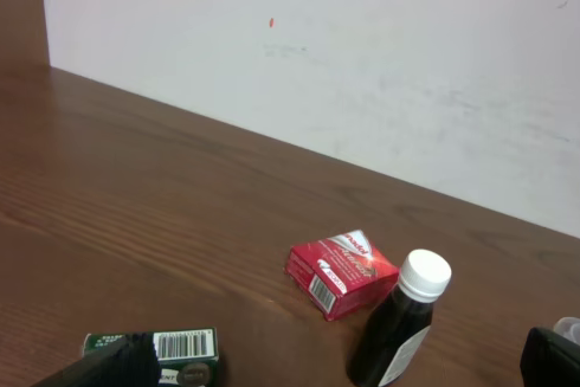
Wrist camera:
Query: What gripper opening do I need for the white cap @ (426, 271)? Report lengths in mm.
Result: 30 millimeters
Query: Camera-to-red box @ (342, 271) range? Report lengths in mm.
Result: 334 millimeters
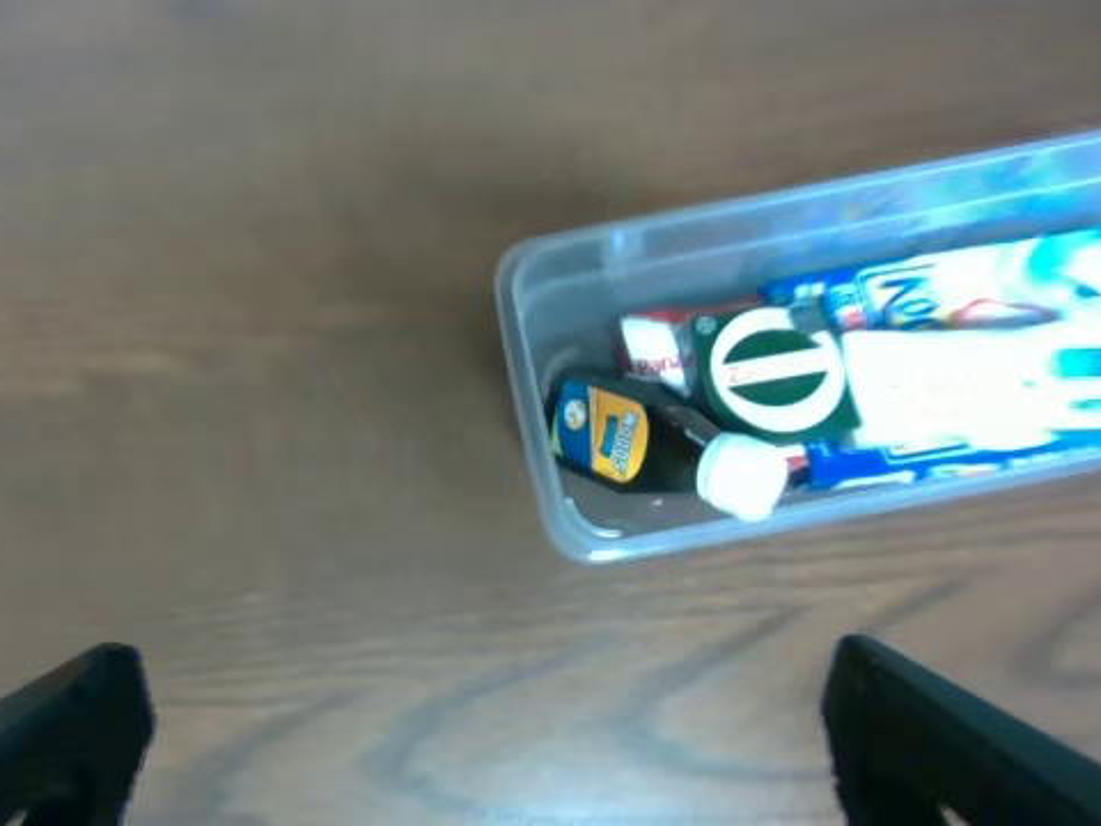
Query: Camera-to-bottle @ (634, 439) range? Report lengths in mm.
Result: 312 millimeters
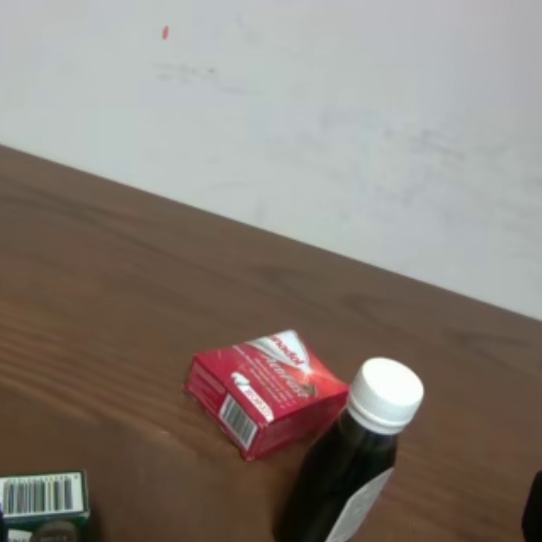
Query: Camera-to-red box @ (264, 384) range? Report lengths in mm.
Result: 336 millimeters
